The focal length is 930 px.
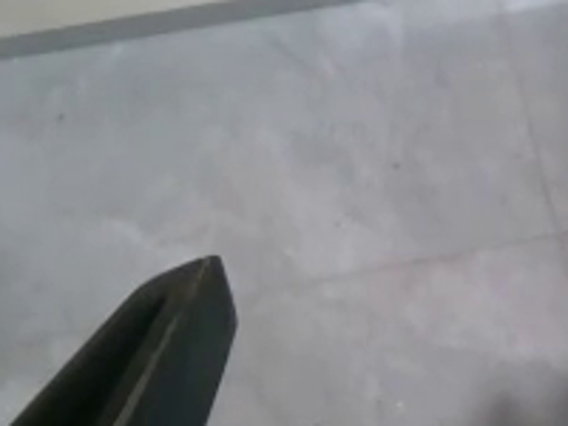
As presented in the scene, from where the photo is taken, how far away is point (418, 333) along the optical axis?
832 mm

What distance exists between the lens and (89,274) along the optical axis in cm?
89.6

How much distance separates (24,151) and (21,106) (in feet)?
0.15

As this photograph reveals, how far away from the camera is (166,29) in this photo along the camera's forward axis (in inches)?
37.95

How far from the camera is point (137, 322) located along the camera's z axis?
20.6cm

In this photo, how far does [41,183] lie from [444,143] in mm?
372

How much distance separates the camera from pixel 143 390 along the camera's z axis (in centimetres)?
18.2

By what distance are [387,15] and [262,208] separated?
0.764 feet

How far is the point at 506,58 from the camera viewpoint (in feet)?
3.00

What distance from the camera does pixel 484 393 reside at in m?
0.80

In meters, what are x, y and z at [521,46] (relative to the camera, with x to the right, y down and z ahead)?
(0.235, -0.167, 0.917)

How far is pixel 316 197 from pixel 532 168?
206mm

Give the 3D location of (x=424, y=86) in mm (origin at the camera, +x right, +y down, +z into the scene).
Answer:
(138, -124, 915)

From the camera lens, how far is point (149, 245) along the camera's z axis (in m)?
0.90

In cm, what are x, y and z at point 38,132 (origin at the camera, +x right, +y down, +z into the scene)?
(-21.8, -7.1, 94.8)

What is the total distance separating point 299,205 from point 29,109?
26.7 cm

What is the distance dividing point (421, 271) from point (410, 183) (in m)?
0.09

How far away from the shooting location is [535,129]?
0.89 m
